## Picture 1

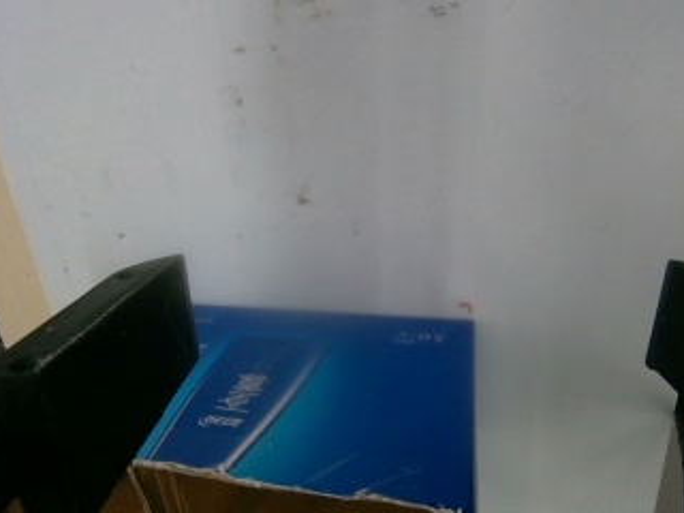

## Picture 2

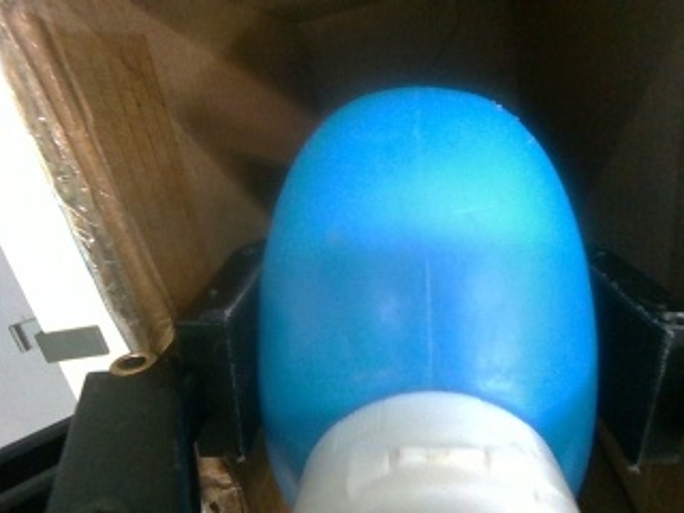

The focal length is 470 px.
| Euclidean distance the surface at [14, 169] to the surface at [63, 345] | 113 mm. |
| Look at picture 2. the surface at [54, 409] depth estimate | 1222 mm. |
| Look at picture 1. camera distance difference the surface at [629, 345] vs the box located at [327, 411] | 58 mm. |
